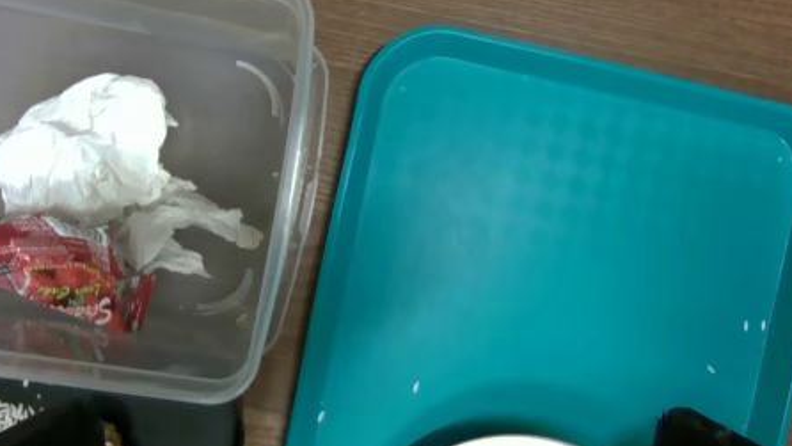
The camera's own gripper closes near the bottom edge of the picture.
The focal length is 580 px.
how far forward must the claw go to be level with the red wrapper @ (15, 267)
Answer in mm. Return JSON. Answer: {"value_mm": 179}
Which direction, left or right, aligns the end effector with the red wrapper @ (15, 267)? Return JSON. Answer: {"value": "left"}
